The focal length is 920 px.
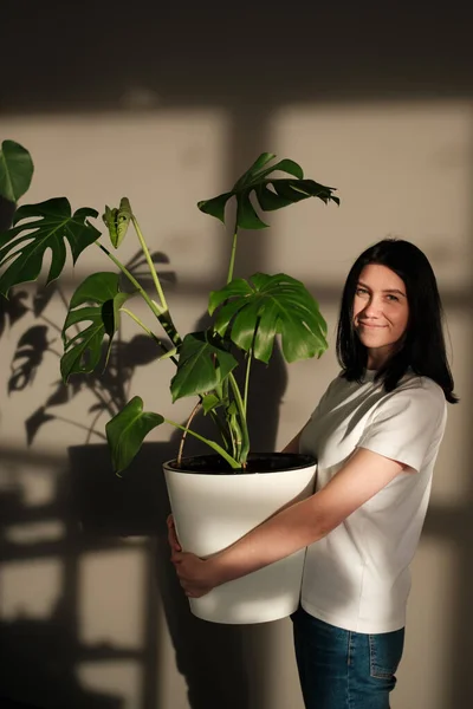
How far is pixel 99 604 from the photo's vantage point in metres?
2.81

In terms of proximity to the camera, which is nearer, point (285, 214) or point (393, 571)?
point (393, 571)

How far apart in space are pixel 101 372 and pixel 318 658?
1245 mm

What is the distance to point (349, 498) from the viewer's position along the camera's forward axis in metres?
1.66

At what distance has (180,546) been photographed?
1890mm

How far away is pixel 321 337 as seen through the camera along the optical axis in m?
1.66

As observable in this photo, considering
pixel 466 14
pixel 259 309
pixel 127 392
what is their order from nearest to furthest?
1. pixel 259 309
2. pixel 466 14
3. pixel 127 392

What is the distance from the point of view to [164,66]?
2.62 meters

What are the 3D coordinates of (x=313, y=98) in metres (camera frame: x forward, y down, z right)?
(2.38, -0.66, 0.20)

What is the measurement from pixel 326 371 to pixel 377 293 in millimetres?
621

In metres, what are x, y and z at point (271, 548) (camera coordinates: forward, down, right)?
(1.75, 0.37, 0.07)

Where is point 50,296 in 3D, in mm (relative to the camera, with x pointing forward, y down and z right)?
(2863, -183, -581)

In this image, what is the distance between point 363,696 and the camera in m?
1.75

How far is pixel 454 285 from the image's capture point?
2.20m

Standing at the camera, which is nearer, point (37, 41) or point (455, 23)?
point (455, 23)

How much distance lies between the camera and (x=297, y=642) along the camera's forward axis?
1913 millimetres

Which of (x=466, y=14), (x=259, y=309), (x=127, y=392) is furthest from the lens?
(x=127, y=392)

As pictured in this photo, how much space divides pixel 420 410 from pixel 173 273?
3.62ft

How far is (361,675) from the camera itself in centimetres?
175

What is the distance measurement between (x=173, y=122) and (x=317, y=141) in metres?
0.47

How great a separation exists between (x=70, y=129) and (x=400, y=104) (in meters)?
1.05

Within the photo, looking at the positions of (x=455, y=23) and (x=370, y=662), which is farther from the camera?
(x=455, y=23)

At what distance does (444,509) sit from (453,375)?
331 mm
